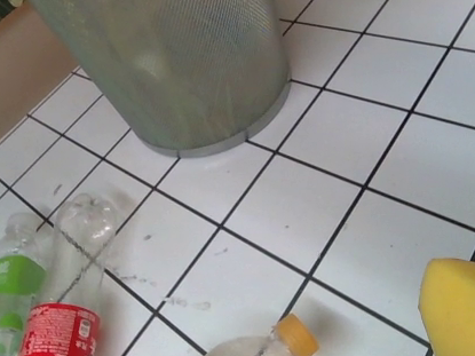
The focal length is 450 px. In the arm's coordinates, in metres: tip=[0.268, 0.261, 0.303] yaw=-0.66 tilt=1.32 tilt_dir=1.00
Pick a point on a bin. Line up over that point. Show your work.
Bin: pixel (167, 34)
Going straight down, the gripper lands: below the image
Gap right in the image: about -0.059 m
Gap up in the image: about 0.292 m
Image right, in the arm's axes = (cos(yaw), sin(yaw)) = (cos(-0.66), sin(-0.66)) = (0.790, -0.613)
Image up, in the arm's axes = (-sin(yaw), cos(yaw)) = (0.613, 0.790)
Move = gap right * image right + gap up * image up = -0.059 * (0.790, -0.613) + 0.292 * (0.613, 0.790) = (0.132, 0.267) m
New position = tip + move = (0.268, 0.261) + (0.132, 0.267) = (0.400, 0.528) m
Length of the move = sqrt(0.132^2 + 0.267^2) = 0.298 m
Lined up already (within 0.02 m)? 0.298 >= 0.02, so no
